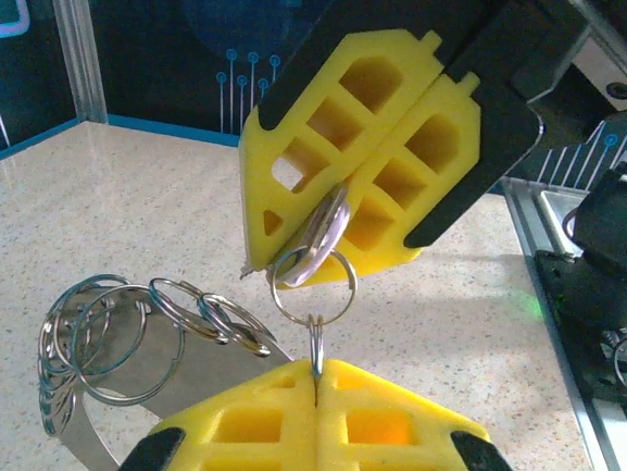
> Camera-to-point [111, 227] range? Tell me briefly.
Maybe 47.1 cm.
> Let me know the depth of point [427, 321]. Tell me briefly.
Somewhere near 39.6 cm.
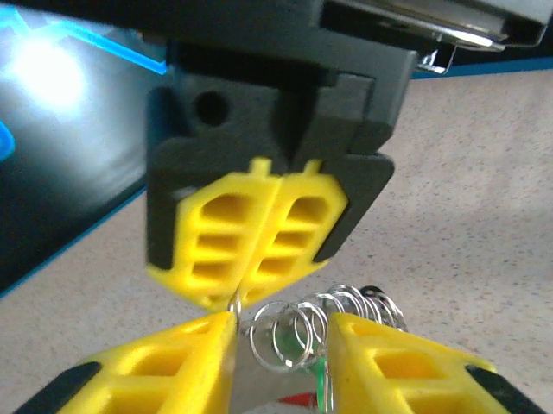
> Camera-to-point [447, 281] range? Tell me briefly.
Maybe 25.0 cm.
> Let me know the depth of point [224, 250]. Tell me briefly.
Somewhere near 8.2 cm.
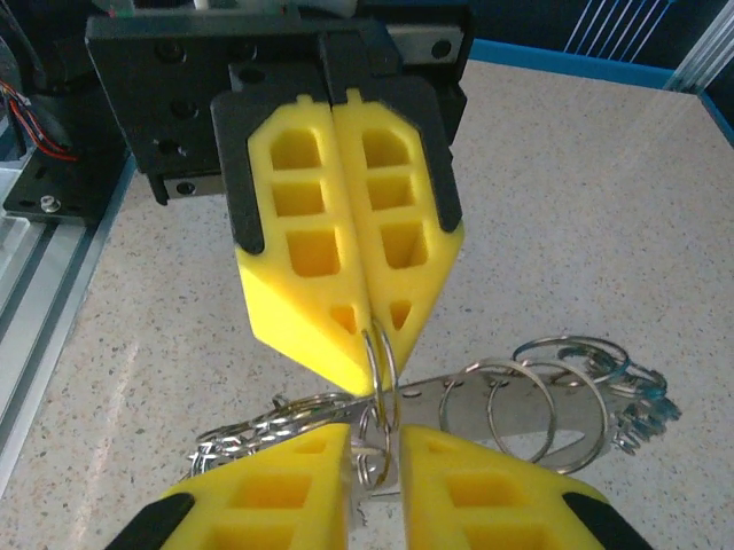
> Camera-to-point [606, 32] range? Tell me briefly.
Maybe 65.4 cm.
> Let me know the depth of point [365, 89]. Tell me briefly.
Somewhere near 10.5 cm.
